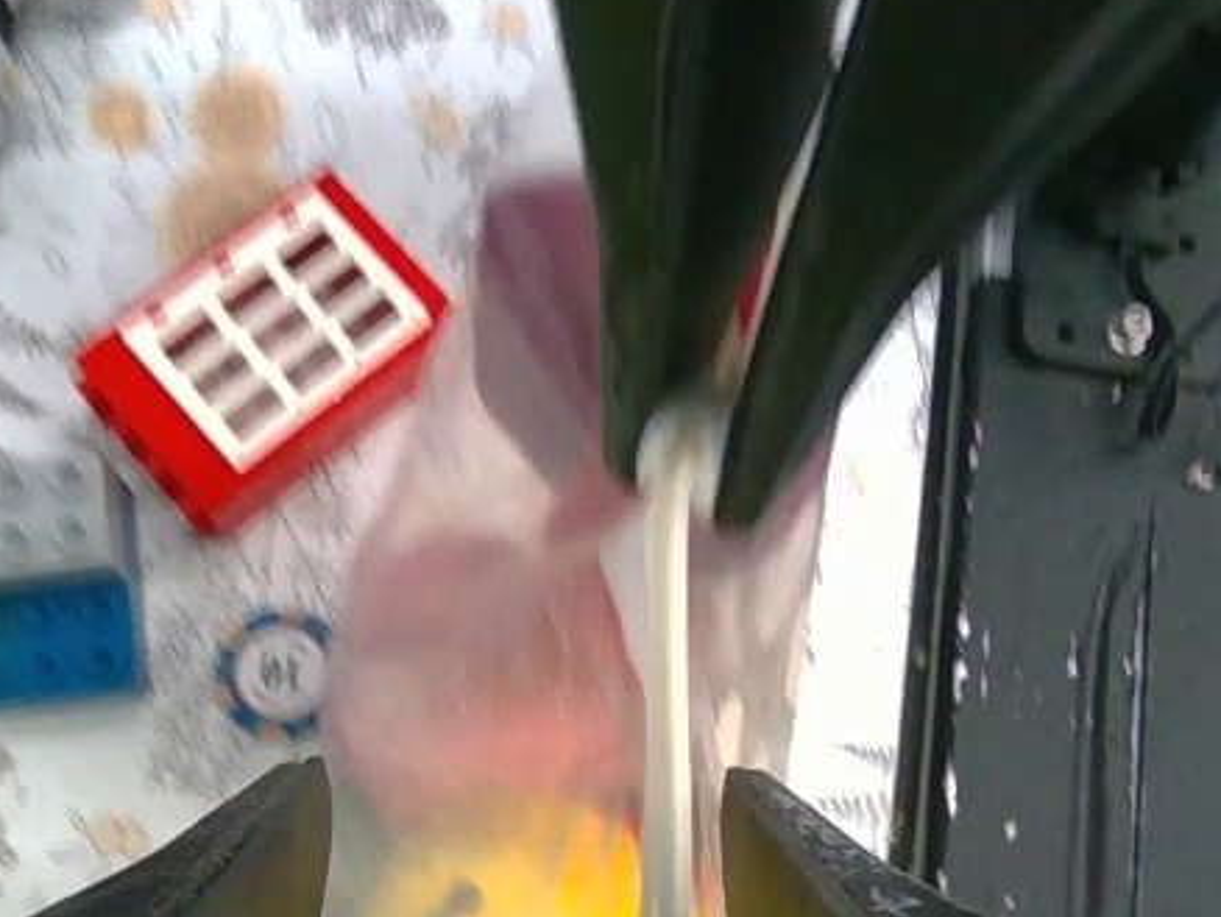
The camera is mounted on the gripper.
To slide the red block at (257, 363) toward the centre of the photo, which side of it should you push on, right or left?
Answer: left
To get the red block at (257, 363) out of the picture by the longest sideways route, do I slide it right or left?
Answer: right
